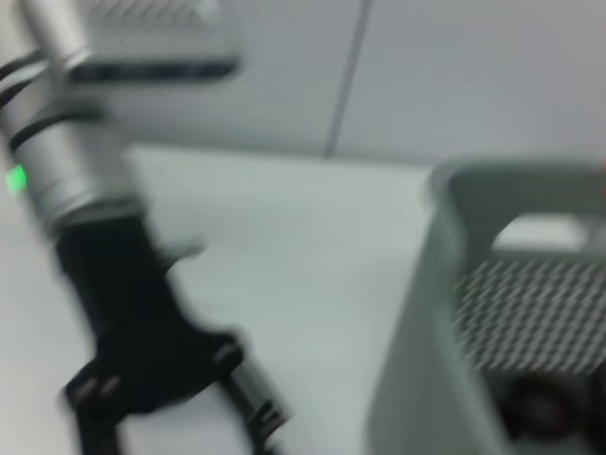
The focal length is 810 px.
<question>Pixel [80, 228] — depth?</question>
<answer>It's about 36.1 cm away.</answer>
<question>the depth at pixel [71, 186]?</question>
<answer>I'd say 36.4 cm.</answer>
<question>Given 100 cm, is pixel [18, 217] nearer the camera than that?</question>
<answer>Yes.</answer>
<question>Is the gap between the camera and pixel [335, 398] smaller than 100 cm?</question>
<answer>Yes.</answer>
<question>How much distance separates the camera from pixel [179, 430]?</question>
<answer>The depth is 48.1 cm.</answer>
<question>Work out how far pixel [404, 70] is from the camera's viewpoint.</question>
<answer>Somewhere near 74.3 cm.</answer>
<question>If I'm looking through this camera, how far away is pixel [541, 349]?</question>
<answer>Approximately 55.9 cm.</answer>
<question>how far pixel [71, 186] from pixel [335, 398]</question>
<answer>Best guess: 24.0 cm.</answer>
